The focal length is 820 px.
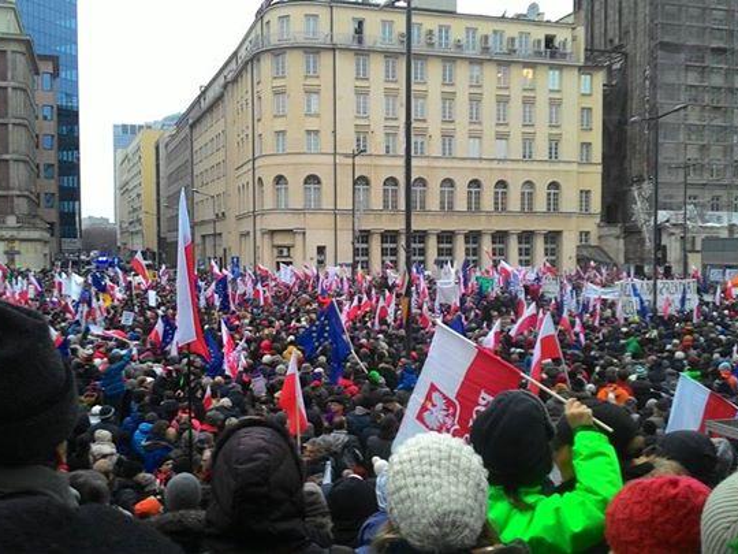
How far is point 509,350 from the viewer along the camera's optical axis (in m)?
15.1

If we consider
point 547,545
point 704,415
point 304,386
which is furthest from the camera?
point 304,386

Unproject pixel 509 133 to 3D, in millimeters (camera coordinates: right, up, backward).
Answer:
(10922, 11192, -64368)

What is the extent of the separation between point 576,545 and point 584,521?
89mm

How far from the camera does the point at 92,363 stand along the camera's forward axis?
13.0 m

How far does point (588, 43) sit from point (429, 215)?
21627 mm

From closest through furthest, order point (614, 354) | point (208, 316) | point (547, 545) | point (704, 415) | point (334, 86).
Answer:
point (547, 545) < point (704, 415) < point (614, 354) < point (208, 316) < point (334, 86)

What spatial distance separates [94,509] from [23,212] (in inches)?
2852

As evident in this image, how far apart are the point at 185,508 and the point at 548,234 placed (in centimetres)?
6374

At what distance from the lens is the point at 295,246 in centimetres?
5972

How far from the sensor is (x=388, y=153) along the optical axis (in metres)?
61.7

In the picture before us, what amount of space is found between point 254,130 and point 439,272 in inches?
760

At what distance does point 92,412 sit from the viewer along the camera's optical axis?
999 cm

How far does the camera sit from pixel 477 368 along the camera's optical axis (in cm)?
599

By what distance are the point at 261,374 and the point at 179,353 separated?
8.66ft

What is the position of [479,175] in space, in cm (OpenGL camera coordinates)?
(853, 784, -6398)

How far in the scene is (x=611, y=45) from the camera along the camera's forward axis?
66599 mm

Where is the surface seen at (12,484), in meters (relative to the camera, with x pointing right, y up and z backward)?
(-0.79, -0.46, -1.82)

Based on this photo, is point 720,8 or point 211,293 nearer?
point 211,293

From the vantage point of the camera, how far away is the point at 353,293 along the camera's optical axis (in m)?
28.6

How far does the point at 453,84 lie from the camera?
63.0 m

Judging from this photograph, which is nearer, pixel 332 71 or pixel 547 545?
pixel 547 545

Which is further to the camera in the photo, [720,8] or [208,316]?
[720,8]
